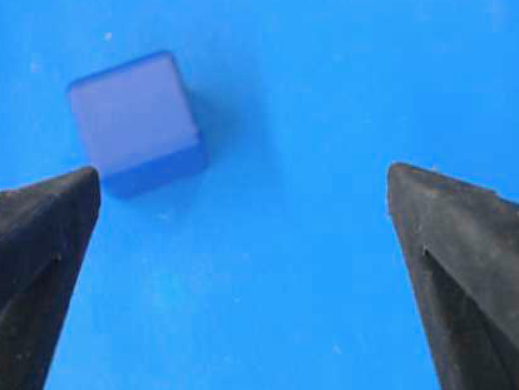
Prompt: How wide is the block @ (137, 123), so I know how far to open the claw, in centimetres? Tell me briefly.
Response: Best guess: 3.9 centimetres.

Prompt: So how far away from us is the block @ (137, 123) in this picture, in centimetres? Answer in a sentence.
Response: It's about 27.7 centimetres away.

